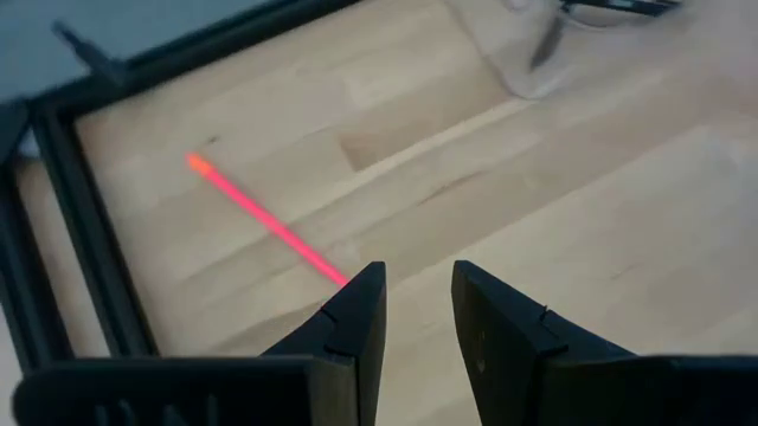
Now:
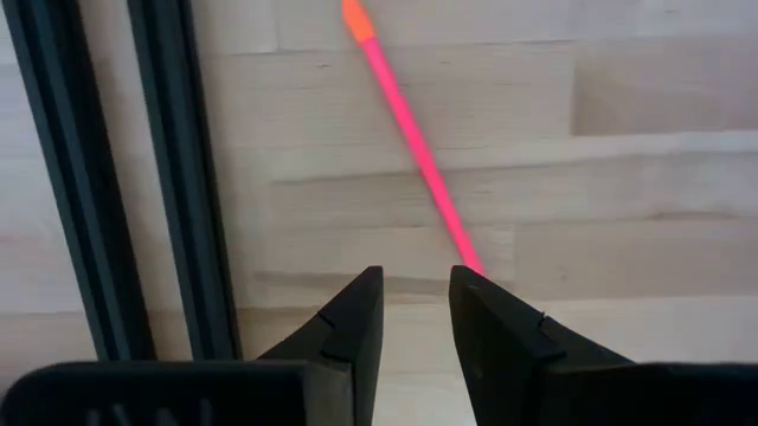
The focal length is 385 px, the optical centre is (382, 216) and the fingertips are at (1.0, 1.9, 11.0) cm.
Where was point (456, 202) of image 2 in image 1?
[306, 242]
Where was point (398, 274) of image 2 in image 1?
[287, 309]
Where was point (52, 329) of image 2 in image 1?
out of view
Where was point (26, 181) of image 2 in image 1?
out of view
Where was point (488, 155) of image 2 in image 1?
[311, 204]
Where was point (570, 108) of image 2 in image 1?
[346, 159]
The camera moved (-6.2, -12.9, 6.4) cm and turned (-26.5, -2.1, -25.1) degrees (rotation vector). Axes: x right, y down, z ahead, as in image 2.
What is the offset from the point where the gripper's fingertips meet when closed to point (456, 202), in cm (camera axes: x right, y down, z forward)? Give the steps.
Same point in image 1: (306, 242)
Lens distortion: small
With the camera's turn undone = (306, 242) rotated by (26.5, 2.1, 25.1) degrees = (351, 25)
Parallax in y = 25 - 202 = -177 px
Pixels from centre = 25 - 216 = -191 px
Depth = (focal length × move down - pixels from centre × move ahead) / parallax = (385 × (-12.9) - (-191) × 6.4) / (-177) = (-4966.5 - (-1222.4)) / (-177) = -3744.1 / (-177) = 21.2 cm
Right of the camera = (x - centre x) × depth / focal length = (456 - 382) × 21.2 / 385 = 4.1 cm
Down from the camera = (y - centre y) × depth / focal length = (202 - 216) × 21.2 / 385 = -0.8 cm
Offset = (right, down, depth) - fingertips = (4.1, -0.8, 21.2) - (1.0, 1.9, 11.0) = (3.1, -2.7, 10.2) cm
Between the fingers? no
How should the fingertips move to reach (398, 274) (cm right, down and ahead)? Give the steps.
Same point in image 1: (287, 309)
Lens distortion: small
With the camera's turn undone = (287, 309) rotated by (26.5, 2.1, 25.1) degrees = (308, 86)
Parallax in y = 86 - 274 = -188 px
Pixels from centre = 86 - 216 = -130 px
Depth = (focal length × move down - pixels from centre × move ahead) / parallax = (385 × (-12.9) - (-130) × 6.4) / (-188) = (-4966.5 - (-832)) / (-188) = -4134.5 / (-188) = 22.0 cm
Right of the camera = (x - centre x) × depth / focal length = (398 - 382) × 22.0 / 385 = 0.9 cm
Down from the camera = (y - centre y) × depth / focal length = (274 - 216) × 22.0 / 385 = 3.3 cm
Offset = (right, down, depth) - fingertips = (0.9, 3.3, 22.0) - (1.0, 1.9, 11.0) = (-0.1, 1.4, 11.0) cm
Between the fingers? no
